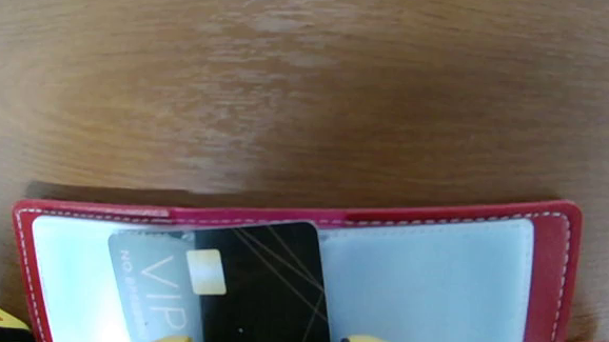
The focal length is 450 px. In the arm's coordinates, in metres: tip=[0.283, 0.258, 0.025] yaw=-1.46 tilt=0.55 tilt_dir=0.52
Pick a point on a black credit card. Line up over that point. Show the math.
Black credit card: pixel (259, 299)
Going straight down, the gripper lands at: (297, 333)
Offset right in the image ≈ -0.008 m
Offset up in the image ≈ 0.008 m
Image right, in the arm's axes = (cos(yaw), sin(yaw)) = (cos(-1.46), sin(-1.46)) = (0.111, -0.994)
Image up, in the arm's axes = (-sin(yaw), cos(yaw)) = (0.994, 0.111)
Move = offset right × image right + offset up × image up = -0.008 × (0.111, -0.994) + 0.008 × (0.994, 0.111) = (0.007, 0.009) m
Goal = tip + move = (0.283, 0.258) + (0.007, 0.009) = (0.290, 0.267) m
Length of the move = √(0.007² + 0.009²) = 0.011 m
Lined up before moving (within 0.02 m)? 0.011 < 0.02, so yes
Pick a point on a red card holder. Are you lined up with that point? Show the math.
Red card holder: pixel (290, 217)
Going straight down, the gripper lands at: (297, 333)
Offset right in the image ≈ -0.003 m
Offset up in the image ≈ 0.026 m
Image right, in the arm's axes = (cos(yaw), sin(yaw)) = (cos(-1.46), sin(-1.46)) = (0.111, -0.994)
Image up, in the arm's axes = (-sin(yaw), cos(yaw)) = (0.994, 0.111)
Move = offset right × image right + offset up × image up = -0.003 × (0.111, -0.994) + 0.026 × (0.994, 0.111) = (0.026, 0.006) m
Goal = tip + move = (0.283, 0.258) + (0.026, 0.006) = (0.309, 0.264) m
Length of the move = √(0.026² + 0.006²) = 0.027 m
Lined up (within 0.02 m)? 0.027 ≥ 0.02, so no
